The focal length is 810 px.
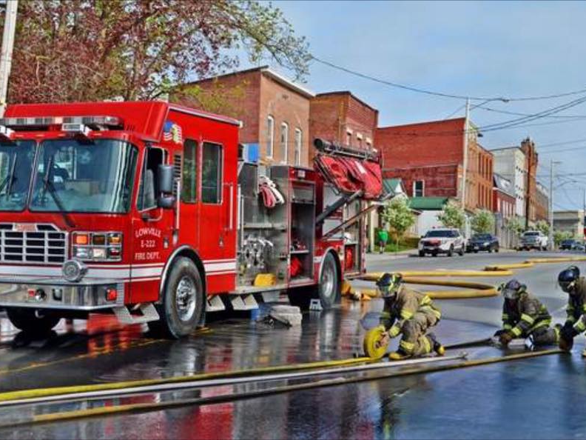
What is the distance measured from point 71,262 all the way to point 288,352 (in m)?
2.81

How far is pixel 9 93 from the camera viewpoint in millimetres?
17017

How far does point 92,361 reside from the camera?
28.8ft

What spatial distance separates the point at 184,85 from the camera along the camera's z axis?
70.6 feet

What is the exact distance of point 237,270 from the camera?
12134 millimetres

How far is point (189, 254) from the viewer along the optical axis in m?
10.5

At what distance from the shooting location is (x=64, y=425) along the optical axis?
5915mm

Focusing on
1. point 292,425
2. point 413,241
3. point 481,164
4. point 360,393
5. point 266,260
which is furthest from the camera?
point 481,164

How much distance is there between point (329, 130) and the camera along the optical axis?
48088 mm

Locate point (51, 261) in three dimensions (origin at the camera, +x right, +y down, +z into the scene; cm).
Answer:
(-280, 48, 928)

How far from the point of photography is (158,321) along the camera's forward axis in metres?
10.1

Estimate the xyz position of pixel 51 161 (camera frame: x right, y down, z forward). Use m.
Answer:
(-2.87, -0.69, 9.53)

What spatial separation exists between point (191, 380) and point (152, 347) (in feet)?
7.57

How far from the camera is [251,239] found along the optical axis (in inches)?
502

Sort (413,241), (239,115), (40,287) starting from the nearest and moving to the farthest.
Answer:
(40,287) → (239,115) → (413,241)

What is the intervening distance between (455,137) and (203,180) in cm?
6157

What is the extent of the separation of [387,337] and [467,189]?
6458cm

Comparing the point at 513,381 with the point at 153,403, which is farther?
the point at 513,381

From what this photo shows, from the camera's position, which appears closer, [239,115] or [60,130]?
[60,130]

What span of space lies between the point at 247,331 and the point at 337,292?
4.19 m

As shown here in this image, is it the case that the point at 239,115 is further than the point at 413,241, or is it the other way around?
the point at 413,241

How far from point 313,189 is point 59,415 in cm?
889

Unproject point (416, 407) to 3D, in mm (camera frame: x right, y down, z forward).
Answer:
(1035, 1561, 6762)
